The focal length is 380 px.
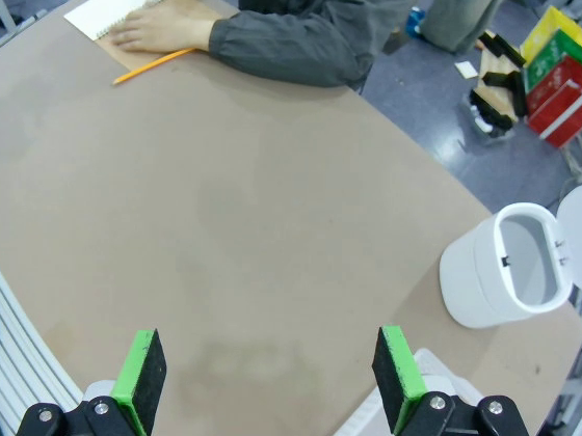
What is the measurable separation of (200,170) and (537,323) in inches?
22.10

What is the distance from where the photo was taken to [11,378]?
0.478 metres

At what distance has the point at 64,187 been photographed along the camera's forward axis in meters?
0.472

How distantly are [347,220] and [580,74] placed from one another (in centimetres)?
190.1

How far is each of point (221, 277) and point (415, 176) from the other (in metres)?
0.319

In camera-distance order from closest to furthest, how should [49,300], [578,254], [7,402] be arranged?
[578,254] < [49,300] < [7,402]

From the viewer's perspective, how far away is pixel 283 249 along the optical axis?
1.575 ft

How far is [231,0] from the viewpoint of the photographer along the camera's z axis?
1846 mm

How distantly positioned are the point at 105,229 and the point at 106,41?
0.375m

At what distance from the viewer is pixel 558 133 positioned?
5.716 feet

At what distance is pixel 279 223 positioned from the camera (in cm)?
49.3

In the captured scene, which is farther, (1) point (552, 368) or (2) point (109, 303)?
(1) point (552, 368)

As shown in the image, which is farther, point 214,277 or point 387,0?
point 387,0

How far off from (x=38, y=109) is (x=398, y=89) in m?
1.656

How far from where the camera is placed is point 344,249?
0.491 metres

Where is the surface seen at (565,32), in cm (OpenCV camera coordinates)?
(164.0, -111.2, 161.8)

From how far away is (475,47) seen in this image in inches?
80.14

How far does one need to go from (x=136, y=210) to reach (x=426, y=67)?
1884 millimetres

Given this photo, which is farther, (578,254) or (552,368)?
(552,368)

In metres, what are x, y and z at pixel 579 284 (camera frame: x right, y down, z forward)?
(0.349, 0.077, 0.357)

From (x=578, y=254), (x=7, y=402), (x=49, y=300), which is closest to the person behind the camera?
(x=578, y=254)

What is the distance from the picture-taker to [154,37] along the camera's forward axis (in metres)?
0.555

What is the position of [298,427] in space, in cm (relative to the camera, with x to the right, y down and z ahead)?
(1.1, 24.7, 40.0)
